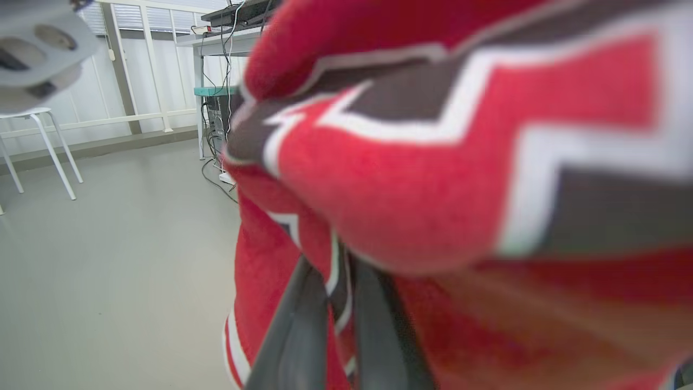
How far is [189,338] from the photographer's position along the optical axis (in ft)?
2.165

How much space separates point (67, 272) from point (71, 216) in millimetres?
519

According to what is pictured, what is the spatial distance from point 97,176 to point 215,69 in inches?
40.89

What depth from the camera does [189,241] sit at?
103.6 centimetres

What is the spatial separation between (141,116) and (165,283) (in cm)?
194.4

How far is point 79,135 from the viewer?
1.752 meters

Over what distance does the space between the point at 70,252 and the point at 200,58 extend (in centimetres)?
120.9

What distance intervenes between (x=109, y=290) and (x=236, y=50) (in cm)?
107.9

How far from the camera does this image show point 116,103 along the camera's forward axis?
1.910 meters

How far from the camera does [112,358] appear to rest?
0.600 m

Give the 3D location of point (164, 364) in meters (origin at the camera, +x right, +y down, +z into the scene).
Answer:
(-0.412, 0.393, 0.594)

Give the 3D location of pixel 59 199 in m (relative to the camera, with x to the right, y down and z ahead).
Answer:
(-1.438, 0.025, 1.284)

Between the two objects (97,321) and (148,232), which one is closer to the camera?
(97,321)

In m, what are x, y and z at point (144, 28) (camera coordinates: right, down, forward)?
(-1.384, -1.152, 1.777)

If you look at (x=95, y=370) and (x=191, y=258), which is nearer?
(x=95, y=370)

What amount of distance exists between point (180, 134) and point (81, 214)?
4.497 feet

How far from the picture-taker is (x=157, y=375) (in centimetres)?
57.0

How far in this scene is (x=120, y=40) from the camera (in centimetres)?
173.1

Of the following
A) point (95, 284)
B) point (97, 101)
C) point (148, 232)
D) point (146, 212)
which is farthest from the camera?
point (97, 101)

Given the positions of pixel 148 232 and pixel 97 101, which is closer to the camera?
pixel 148 232

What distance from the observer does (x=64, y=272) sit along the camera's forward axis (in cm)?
87.7

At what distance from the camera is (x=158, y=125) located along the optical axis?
220.3 cm

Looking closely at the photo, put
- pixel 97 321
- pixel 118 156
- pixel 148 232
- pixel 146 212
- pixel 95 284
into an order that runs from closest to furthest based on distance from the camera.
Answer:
pixel 97 321 < pixel 95 284 < pixel 148 232 < pixel 146 212 < pixel 118 156
